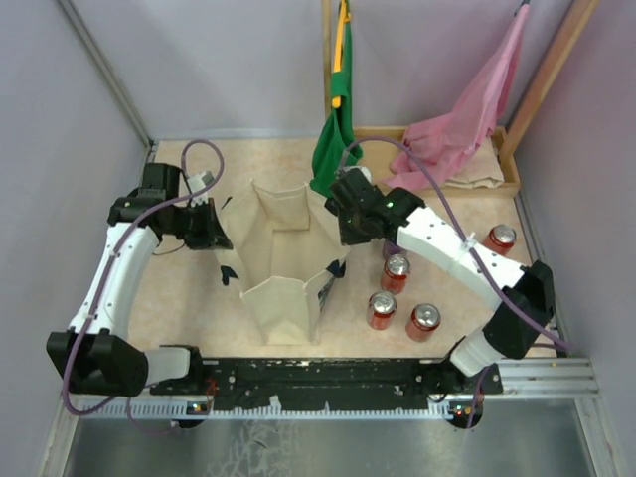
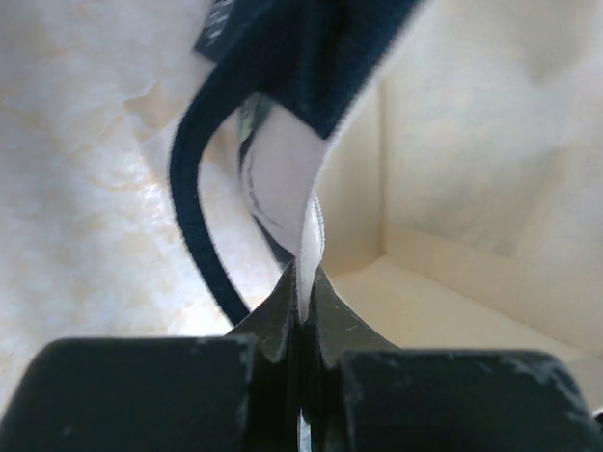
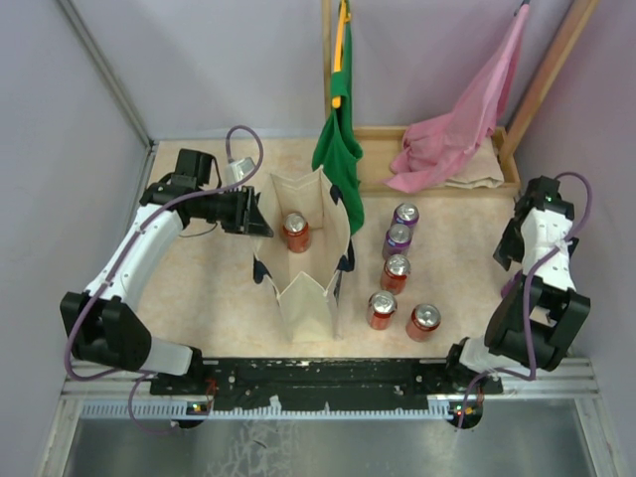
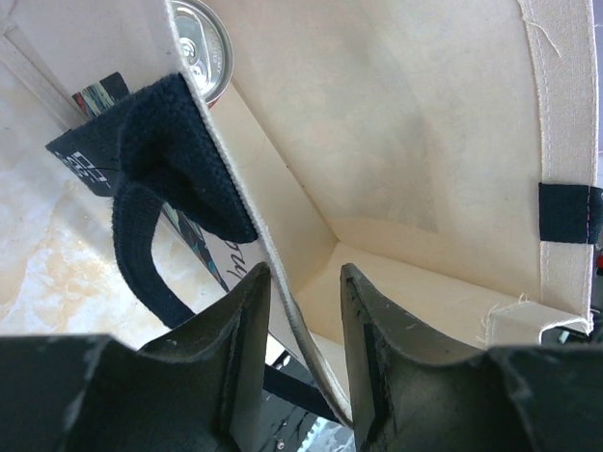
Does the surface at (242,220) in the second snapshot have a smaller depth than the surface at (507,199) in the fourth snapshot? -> nope
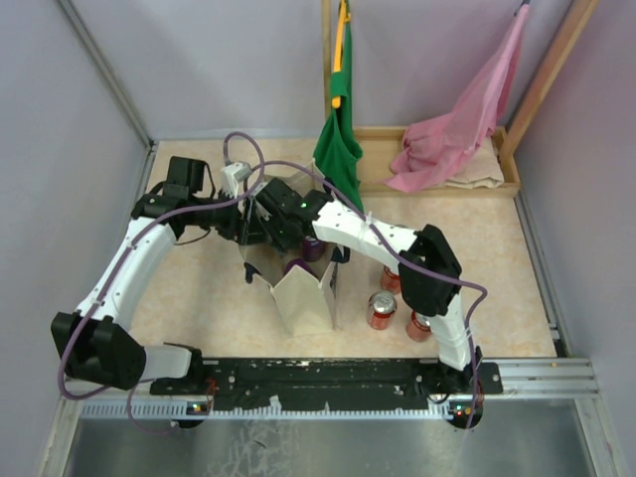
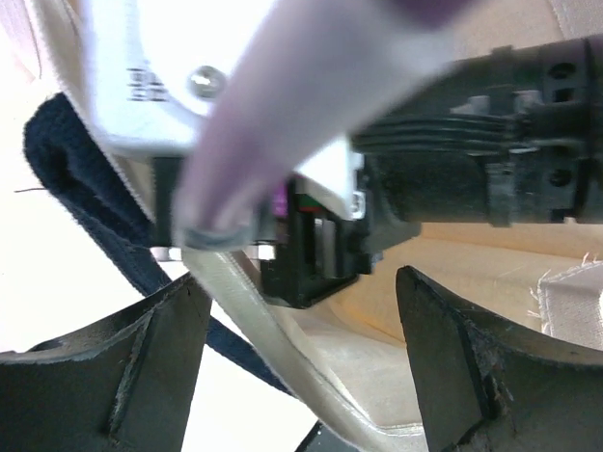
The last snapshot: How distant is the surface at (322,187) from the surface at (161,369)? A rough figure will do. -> 6 centimetres
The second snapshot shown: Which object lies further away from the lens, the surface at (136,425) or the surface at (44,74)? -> the surface at (44,74)
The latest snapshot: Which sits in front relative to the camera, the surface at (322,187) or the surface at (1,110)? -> the surface at (322,187)
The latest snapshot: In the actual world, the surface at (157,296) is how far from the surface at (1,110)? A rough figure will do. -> 25 centimetres
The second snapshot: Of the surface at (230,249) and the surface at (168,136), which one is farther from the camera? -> the surface at (230,249)
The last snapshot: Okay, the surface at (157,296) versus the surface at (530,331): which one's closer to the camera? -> the surface at (530,331)
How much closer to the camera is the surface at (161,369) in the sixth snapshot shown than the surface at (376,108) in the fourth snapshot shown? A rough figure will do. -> 17 centimetres
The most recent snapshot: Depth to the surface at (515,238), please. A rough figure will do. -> 27 centimetres
